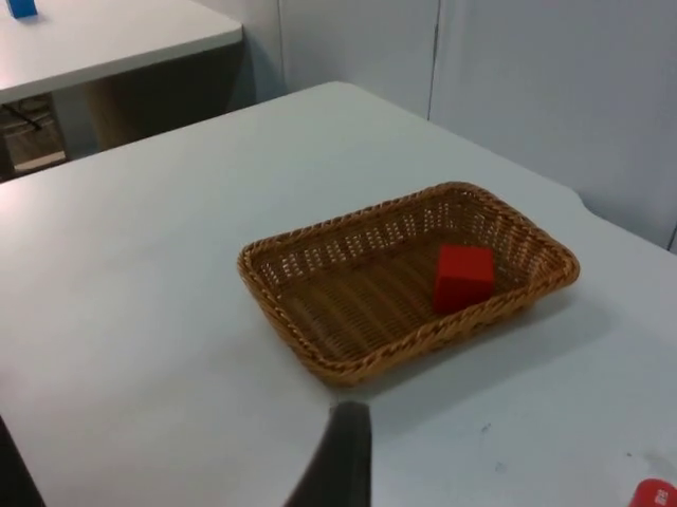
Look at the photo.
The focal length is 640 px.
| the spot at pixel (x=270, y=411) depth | 54.8 cm |
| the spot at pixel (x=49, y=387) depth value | 56.4 cm |
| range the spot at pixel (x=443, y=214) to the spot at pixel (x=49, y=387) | 43.2 cm |
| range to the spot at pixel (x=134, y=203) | 79.3 cm |
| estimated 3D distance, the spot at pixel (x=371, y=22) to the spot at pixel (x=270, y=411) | 67.9 cm |
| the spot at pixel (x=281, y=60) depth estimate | 122.6 cm |
